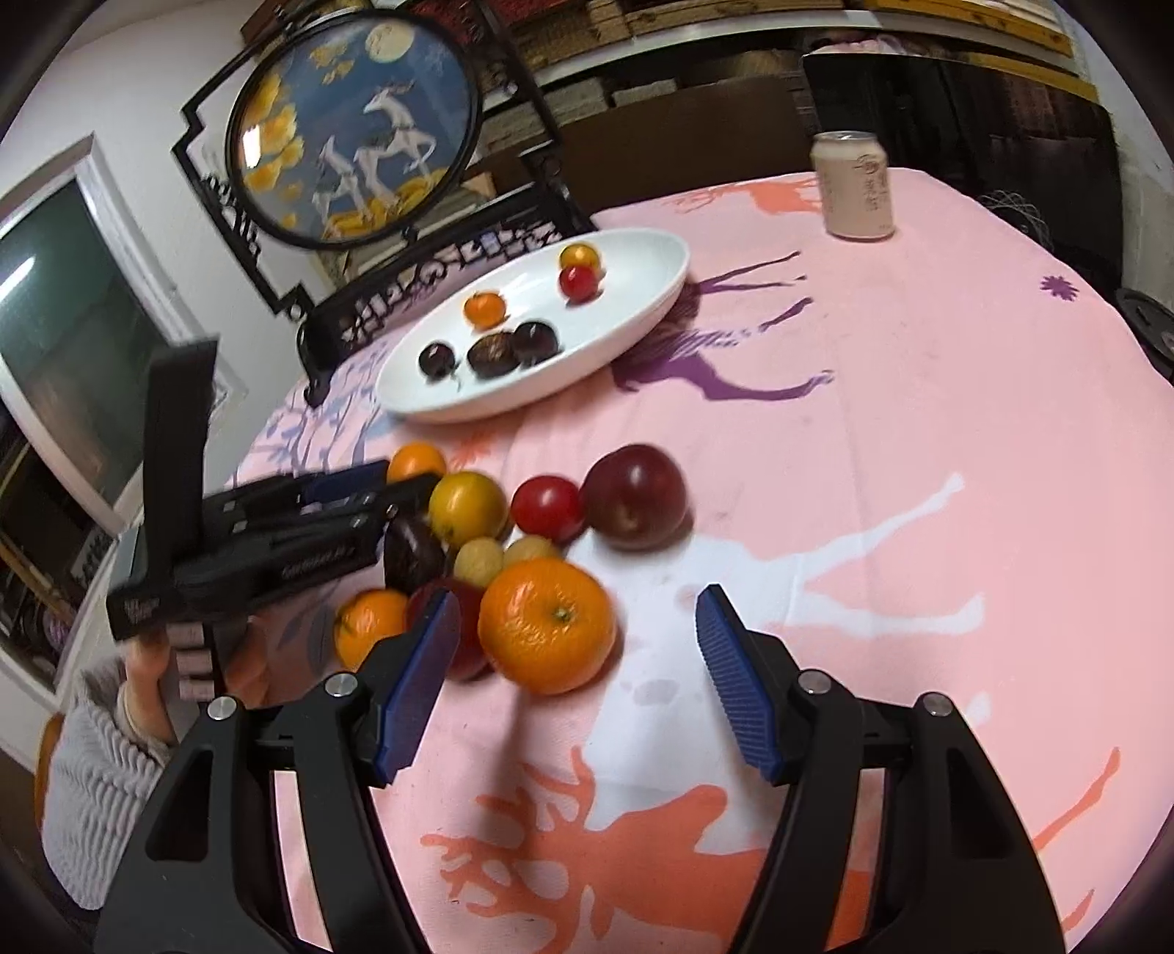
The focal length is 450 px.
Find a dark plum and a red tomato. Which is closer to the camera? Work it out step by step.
Dark plum: pixel (635, 507), depth ≈ 15.8 cm
Red tomato: pixel (547, 507), depth ≈ 18.1 cm
Comparison: 15.8 < 18.1
Closer to the camera: dark plum
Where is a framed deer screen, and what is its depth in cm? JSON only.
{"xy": [352, 140], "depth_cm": 34.1}
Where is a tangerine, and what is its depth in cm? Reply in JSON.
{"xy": [547, 624], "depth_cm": 13.2}
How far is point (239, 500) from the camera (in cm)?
17.9
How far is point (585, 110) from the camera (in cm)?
87.3
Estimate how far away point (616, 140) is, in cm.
88.6
